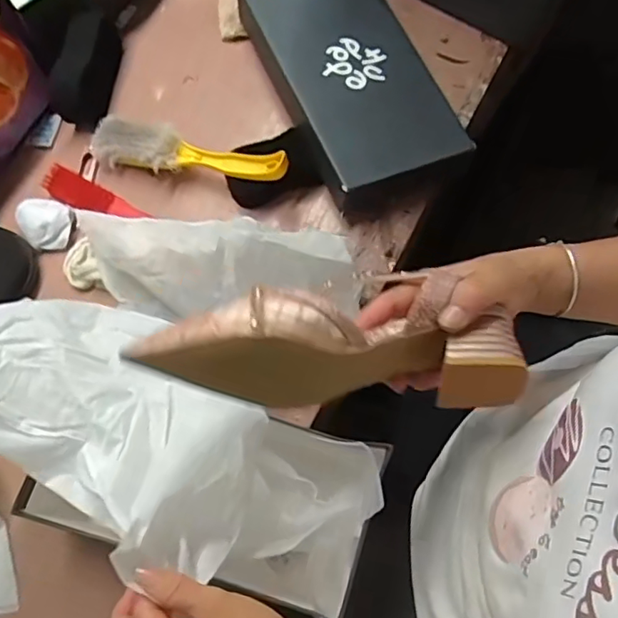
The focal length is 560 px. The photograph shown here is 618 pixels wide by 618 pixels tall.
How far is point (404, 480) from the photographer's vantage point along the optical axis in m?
0.53

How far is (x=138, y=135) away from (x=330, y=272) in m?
0.28

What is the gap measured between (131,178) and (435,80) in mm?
371

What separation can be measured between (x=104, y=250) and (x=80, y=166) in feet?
0.57

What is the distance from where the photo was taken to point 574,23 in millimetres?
1027

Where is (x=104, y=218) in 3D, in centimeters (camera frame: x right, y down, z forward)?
(-20.7, -8.8, 59.2)

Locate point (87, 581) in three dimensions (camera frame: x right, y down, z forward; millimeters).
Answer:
(-228, 283, 563)

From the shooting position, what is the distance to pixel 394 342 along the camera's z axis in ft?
1.16

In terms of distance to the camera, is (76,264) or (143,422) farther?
(76,264)

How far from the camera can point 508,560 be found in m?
0.33

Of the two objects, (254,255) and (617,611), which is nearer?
(617,611)

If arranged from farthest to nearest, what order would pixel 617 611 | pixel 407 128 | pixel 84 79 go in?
pixel 84 79, pixel 407 128, pixel 617 611

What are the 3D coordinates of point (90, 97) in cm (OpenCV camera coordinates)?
(-25.6, -24.5, 70.5)

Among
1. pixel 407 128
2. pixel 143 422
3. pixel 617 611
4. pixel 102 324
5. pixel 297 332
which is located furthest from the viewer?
pixel 407 128

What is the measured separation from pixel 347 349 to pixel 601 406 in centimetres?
14.8

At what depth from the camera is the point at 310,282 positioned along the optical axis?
1.740 feet

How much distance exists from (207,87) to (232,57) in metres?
0.05

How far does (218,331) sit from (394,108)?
1.358 feet

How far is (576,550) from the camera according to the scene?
10.75 inches

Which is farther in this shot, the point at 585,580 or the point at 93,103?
the point at 93,103

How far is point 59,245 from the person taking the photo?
0.64 metres

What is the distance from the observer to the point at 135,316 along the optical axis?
1.678 ft

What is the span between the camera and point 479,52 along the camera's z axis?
0.71 meters
